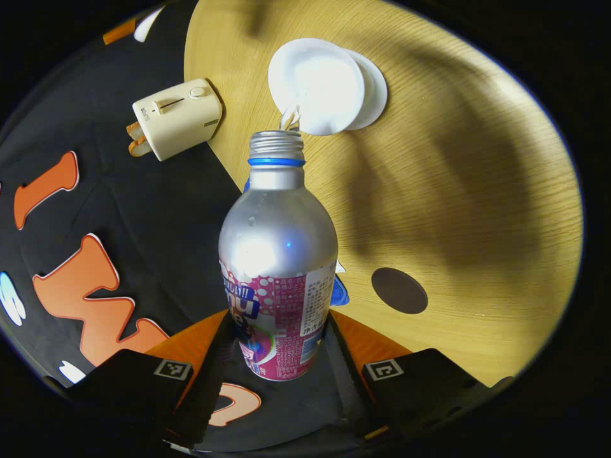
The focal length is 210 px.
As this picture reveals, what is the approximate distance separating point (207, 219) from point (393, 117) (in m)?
0.397

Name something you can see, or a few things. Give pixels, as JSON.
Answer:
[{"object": "open white teacup", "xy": [316, 86]}]

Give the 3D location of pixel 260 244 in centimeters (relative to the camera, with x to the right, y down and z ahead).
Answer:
(-1.8, 0.7, 8.1)

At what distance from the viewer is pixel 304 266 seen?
0.278 ft

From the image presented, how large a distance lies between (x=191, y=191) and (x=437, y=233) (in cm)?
44.6

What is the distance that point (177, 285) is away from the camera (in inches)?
13.03

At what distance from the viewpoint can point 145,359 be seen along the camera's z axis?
0.050 metres

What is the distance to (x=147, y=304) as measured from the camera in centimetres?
28.4

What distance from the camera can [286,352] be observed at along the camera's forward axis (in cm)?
10.0

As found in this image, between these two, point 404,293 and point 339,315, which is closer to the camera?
point 339,315

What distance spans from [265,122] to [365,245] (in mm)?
222

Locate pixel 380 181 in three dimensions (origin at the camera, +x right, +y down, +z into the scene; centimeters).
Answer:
(6.9, -4.8, 17.2)

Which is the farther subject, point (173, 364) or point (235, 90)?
point (235, 90)

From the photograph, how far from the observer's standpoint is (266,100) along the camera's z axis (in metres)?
0.199

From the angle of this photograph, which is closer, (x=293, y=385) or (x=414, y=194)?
(x=414, y=194)

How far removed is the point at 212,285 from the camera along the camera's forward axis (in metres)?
0.370

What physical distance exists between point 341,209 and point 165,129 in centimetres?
29.5

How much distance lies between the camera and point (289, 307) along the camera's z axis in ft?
0.292
